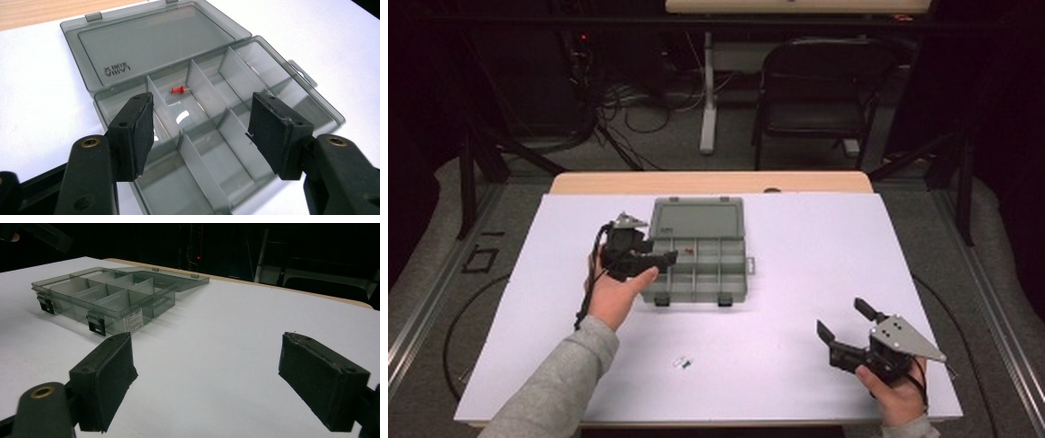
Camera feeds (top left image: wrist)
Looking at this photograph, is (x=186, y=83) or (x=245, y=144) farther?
(x=186, y=83)

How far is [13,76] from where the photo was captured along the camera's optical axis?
200 millimetres

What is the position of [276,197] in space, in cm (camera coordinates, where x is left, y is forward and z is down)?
(-8.0, 17.7, 8.3)

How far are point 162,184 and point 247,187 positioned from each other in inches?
3.06

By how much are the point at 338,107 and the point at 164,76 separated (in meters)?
0.224

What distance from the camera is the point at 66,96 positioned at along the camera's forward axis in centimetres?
19.8

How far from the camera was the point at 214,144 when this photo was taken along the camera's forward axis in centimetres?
19.5

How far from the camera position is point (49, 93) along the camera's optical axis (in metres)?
0.197

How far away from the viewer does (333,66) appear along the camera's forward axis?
0.940ft

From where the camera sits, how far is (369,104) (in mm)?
260

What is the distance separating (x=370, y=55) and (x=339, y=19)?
91 mm

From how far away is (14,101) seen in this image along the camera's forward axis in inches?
7.37

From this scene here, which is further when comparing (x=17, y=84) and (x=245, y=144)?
(x=17, y=84)

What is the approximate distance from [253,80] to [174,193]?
13.2cm

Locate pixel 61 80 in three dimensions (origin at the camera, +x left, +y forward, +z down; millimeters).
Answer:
(137, 207, -29)

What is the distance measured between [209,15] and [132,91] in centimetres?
17.4

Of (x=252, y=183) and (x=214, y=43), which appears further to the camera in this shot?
(x=214, y=43)

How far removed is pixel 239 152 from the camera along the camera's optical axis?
184 mm

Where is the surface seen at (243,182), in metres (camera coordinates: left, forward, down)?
(-0.050, 0.180, 0.070)

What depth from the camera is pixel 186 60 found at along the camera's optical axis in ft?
0.632

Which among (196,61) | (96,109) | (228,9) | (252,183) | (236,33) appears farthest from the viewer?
(228,9)

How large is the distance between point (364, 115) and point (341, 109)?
3.2 centimetres

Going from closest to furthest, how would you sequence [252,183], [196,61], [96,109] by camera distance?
[96,109]
[252,183]
[196,61]
